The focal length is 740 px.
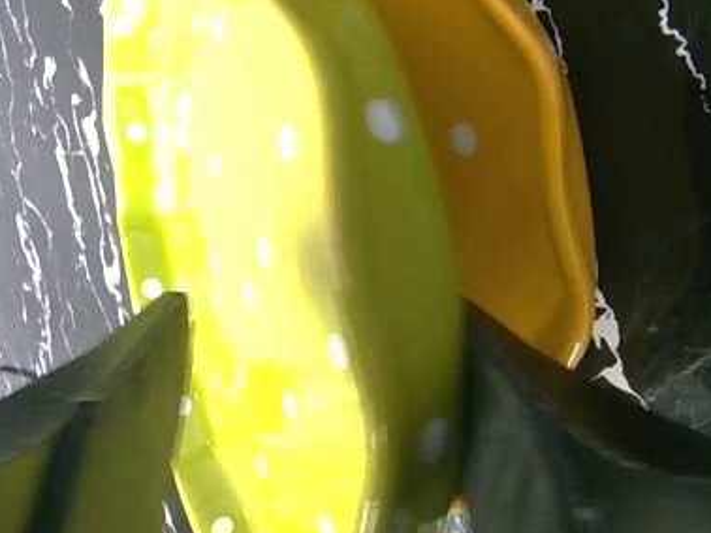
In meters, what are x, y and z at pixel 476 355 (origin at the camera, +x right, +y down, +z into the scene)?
(0.019, 0.013, 0.116)

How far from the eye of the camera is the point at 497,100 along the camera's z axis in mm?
143

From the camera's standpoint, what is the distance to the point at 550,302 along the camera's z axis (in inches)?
5.69

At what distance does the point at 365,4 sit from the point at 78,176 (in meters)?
0.287

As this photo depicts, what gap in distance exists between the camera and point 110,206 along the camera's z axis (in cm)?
34.9

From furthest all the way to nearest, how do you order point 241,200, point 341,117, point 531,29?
point 241,200
point 531,29
point 341,117

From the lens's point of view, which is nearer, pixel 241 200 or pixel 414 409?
pixel 414 409

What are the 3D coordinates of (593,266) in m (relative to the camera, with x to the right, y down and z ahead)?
(0.046, 0.000, 0.147)

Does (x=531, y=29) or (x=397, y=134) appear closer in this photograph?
(x=397, y=134)

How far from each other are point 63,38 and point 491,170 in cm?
26.6

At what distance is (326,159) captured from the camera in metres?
0.109

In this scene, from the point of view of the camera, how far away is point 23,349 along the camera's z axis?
55.1 centimetres

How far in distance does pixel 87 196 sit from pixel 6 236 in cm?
16.6

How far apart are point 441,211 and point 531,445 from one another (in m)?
0.042

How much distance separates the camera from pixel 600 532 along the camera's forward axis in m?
0.066

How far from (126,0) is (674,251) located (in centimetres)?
14.6

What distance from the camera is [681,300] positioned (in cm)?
15.2

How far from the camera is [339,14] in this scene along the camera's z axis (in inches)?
4.53

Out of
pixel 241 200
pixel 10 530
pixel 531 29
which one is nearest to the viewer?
pixel 10 530

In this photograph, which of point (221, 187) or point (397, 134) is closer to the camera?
point (397, 134)

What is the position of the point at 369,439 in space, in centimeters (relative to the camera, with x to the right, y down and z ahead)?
(0.2, 2.6, 11.3)

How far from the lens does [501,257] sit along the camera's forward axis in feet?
0.484

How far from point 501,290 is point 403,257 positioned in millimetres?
42
